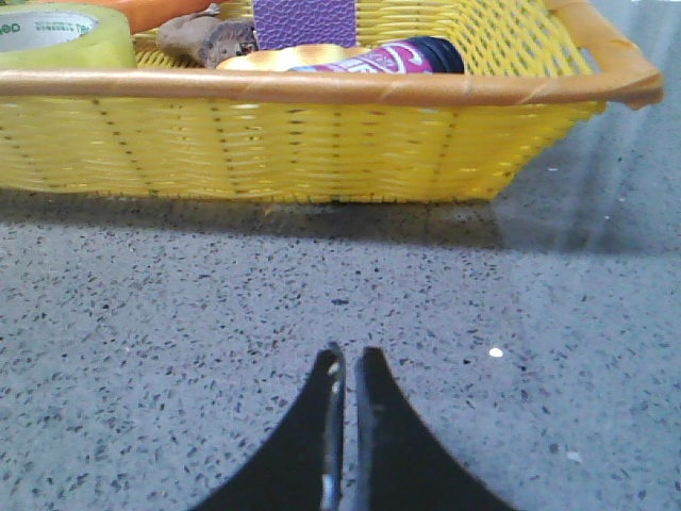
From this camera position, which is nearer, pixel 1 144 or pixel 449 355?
pixel 449 355

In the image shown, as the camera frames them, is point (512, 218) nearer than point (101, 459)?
No

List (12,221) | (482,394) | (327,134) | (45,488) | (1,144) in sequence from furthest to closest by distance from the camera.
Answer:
(12,221) > (1,144) > (327,134) > (482,394) > (45,488)

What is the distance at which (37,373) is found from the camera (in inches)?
6.63

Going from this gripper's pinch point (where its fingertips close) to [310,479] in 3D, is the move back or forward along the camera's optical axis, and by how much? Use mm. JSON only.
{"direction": "back", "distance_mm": 48}

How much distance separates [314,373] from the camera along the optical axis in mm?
100

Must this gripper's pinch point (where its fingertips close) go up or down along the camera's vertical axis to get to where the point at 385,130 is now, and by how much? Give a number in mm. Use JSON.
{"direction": "up", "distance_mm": 71}

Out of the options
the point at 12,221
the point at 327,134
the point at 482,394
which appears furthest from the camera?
the point at 12,221

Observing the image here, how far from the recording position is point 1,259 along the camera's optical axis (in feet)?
0.70

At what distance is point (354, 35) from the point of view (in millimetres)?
315

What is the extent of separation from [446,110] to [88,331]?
14.3 centimetres

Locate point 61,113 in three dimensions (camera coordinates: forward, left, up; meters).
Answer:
(0.185, 0.100, 0.046)

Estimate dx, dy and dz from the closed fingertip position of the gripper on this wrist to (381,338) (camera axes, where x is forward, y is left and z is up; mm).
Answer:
(62, -12, 0)

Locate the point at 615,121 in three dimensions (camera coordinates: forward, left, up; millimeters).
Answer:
(310, -160, 72)

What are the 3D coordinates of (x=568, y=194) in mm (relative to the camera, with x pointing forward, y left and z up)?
(248, -106, 24)

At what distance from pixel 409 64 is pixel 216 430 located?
0.550 ft

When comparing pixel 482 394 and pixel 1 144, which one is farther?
pixel 1 144

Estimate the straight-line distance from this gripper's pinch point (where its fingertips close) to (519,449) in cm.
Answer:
6.2

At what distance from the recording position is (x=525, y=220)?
23.2 centimetres

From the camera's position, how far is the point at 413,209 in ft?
0.79

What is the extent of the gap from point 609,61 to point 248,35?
235 millimetres

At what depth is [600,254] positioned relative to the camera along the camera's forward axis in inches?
8.36

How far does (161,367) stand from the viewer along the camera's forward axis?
0.556 ft

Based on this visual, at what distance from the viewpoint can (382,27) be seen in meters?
0.40

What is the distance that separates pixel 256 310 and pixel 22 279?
0.309 feet

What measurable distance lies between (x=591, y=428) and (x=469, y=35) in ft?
0.92

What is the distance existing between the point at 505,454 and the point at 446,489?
9.0 centimetres
